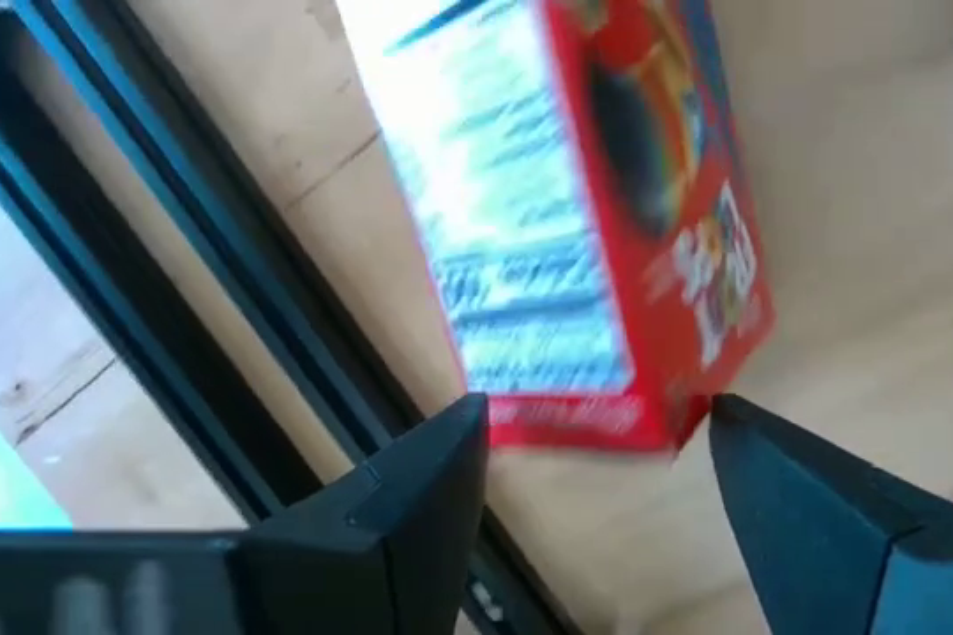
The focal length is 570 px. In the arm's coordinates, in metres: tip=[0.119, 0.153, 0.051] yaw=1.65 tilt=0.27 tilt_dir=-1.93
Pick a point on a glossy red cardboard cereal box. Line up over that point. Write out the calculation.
Glossy red cardboard cereal box: at (588, 230)
Spot straight below the gripper: (609, 422)
Error right in the image ≈ -0.002 m
Error up in the image ≈ 0.037 m
Image right, in the arm's axes = (cos(yaw), sin(yaw)) = (cos(1.65), sin(1.65)) = (-0.079, 0.997)
Image up, in the arm's axes = (-sin(yaw), cos(yaw)) = (-0.997, -0.079)
Move = error right × image right + error up × image up = -0.002 × (-0.079, 0.997) + 0.037 × (-0.997, -0.079) = (-0.037, -0.005) m
Target = tip + move = (0.119, 0.153) + (-0.037, -0.005) = (0.082, 0.148) m
Length of the move = √((-0.037)² + (-0.005)²) = 0.037 m
Lined up to begin with (within 0.02 m)? 0.037 ≥ 0.02, so no
